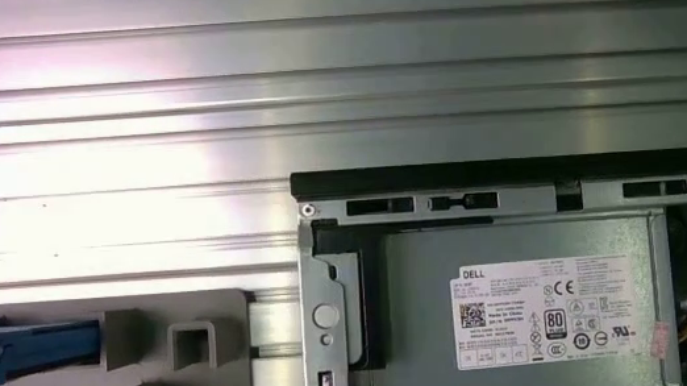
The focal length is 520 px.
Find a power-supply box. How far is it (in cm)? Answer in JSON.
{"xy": [527, 307], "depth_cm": 21.6}
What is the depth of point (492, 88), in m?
0.38
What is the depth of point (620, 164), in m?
0.21
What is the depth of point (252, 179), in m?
0.38
